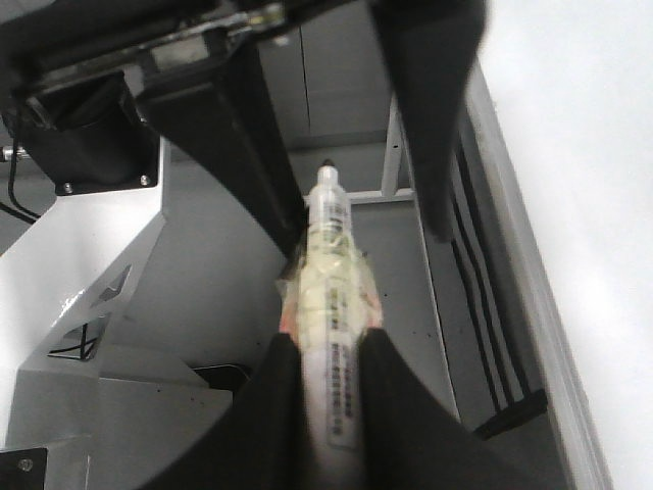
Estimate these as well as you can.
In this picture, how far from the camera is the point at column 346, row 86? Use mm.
About 1130 millimeters.
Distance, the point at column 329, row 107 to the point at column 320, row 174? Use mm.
My estimate is 1075 millimeters.
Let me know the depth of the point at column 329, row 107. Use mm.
Somewhere near 1196 millimeters.
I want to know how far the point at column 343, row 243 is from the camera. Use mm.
Its depth is about 134 millimeters.
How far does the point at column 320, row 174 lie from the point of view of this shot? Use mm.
About 160 millimeters from the camera.
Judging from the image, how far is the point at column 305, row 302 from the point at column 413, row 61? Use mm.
60 millimeters
